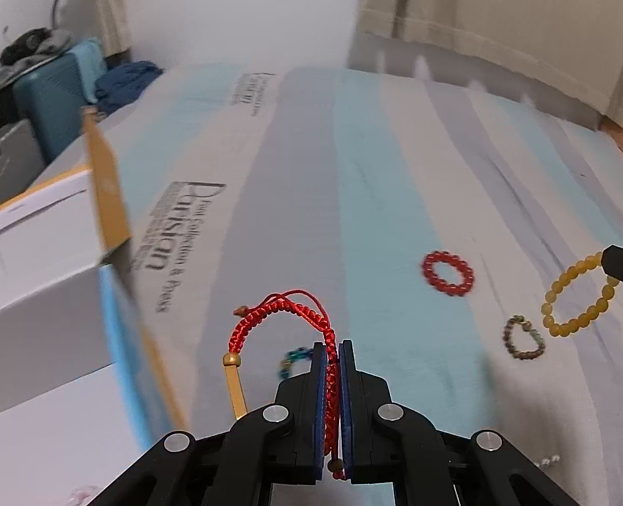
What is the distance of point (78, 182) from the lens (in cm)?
34.5

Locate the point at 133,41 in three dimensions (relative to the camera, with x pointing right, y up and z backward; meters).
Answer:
(-0.670, 0.800, -0.839)

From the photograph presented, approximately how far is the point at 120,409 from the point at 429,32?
1152mm

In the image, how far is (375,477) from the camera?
58 millimetres

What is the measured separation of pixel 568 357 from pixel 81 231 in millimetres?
662

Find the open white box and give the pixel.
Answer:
[26,352]

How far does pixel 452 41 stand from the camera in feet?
2.572

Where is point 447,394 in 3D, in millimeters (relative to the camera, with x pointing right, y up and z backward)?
(126, -131, -253)

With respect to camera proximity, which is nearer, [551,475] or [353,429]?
[353,429]

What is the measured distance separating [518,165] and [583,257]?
0.318 meters

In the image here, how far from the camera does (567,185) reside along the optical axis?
2.026 ft

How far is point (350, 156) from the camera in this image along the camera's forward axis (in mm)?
572

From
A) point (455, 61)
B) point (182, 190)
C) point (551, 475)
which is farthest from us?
point (455, 61)

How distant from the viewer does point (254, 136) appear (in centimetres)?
62.0

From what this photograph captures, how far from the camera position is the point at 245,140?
0.609 metres

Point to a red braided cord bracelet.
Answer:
[277,321]

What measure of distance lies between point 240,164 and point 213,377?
1.271 ft

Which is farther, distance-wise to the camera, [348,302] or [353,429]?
[348,302]

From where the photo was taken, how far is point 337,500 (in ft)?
0.616
